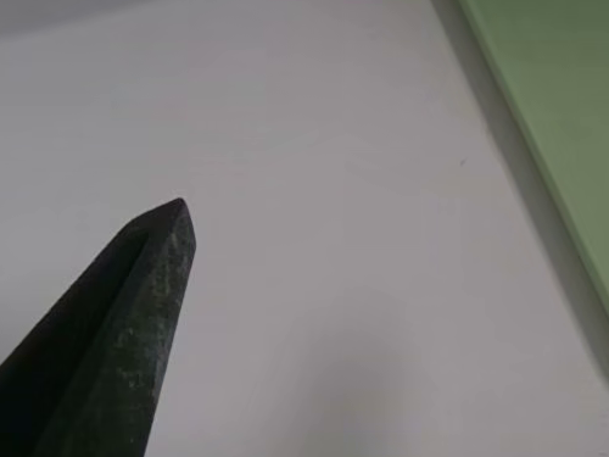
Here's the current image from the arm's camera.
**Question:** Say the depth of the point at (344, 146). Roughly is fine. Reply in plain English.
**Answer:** Seen from the camera, the point at (344, 146) lies at a depth of 27 centimetres.

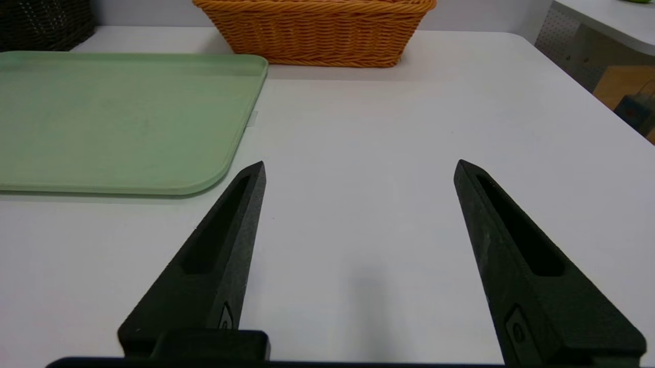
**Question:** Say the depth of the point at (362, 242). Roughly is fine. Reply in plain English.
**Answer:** Seen from the camera, the point at (362, 242) lies at a depth of 23 centimetres.

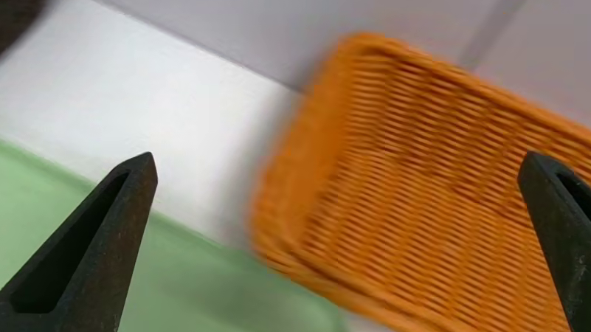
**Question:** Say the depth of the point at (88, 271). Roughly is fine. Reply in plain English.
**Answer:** Seen from the camera, the point at (88, 271) lies at a depth of 8 centimetres.

